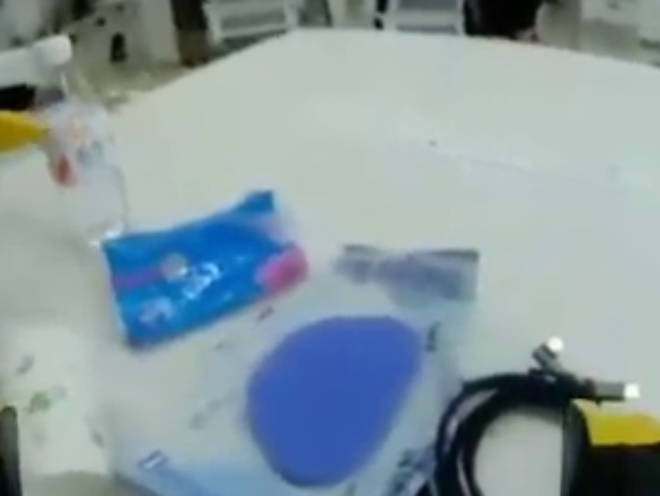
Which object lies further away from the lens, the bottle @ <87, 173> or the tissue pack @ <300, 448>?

The bottle

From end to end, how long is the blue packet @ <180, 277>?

0.126 metres

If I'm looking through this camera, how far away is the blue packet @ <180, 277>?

0.303 metres

